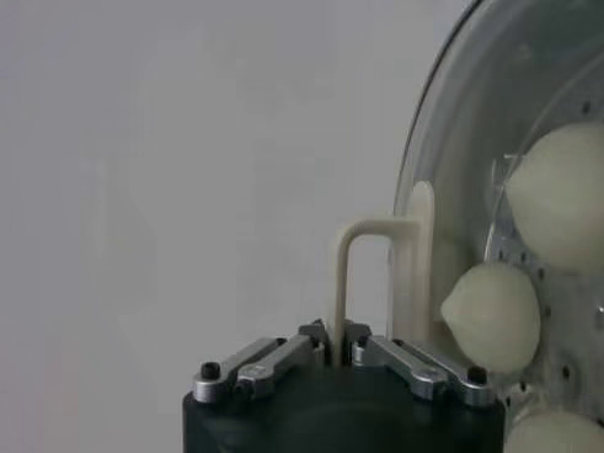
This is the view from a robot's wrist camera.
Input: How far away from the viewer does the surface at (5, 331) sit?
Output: 547 mm
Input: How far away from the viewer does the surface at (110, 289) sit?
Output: 549 mm
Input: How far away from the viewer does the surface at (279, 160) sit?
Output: 550 mm
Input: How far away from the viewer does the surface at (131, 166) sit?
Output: 538 mm
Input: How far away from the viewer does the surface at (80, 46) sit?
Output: 523 mm
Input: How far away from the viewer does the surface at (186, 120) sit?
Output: 538 mm
